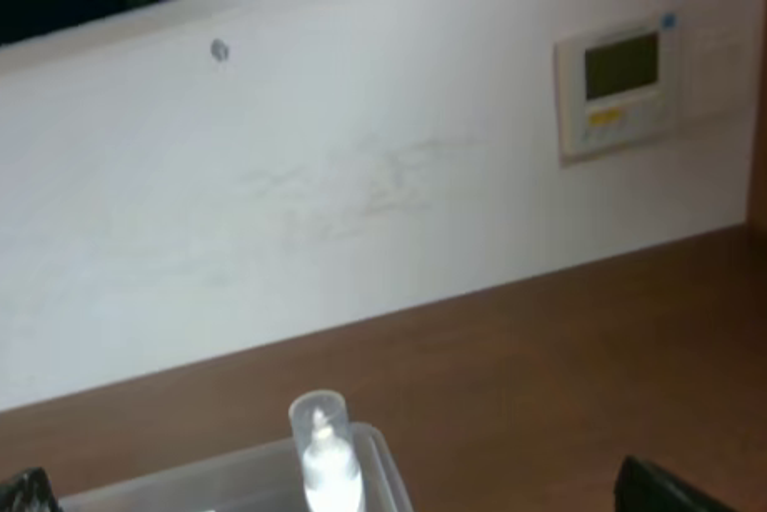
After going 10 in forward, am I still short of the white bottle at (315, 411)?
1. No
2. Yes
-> 1
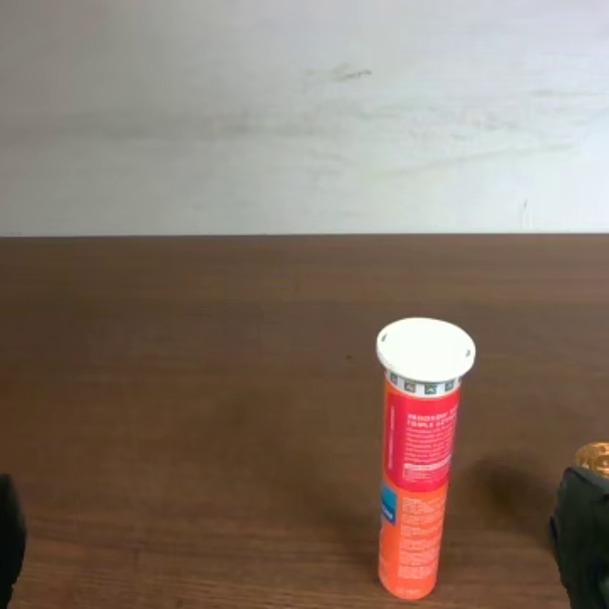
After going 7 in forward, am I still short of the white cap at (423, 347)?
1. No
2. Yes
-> 1
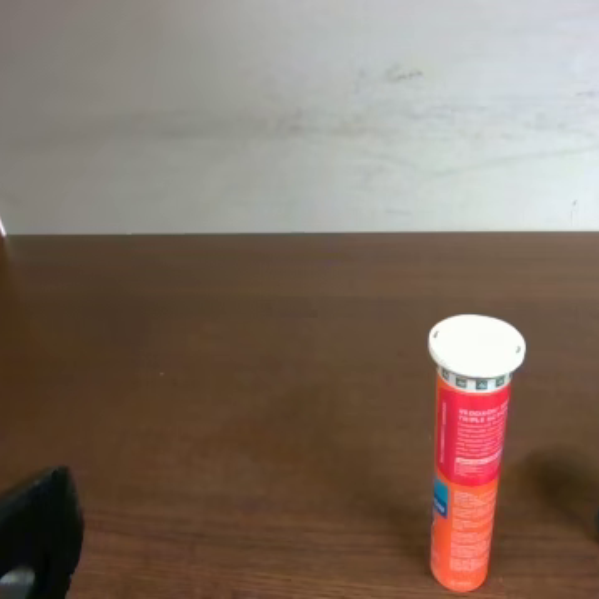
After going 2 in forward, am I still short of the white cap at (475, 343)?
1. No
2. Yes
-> 2
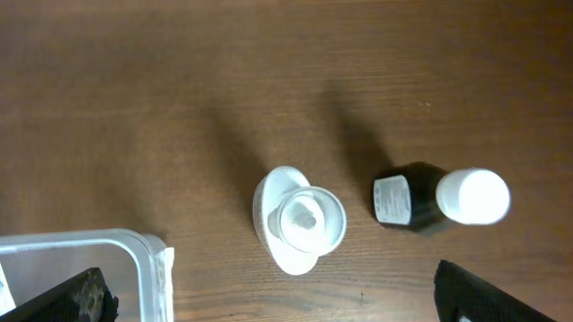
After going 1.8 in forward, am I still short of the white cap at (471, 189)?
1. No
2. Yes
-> 2
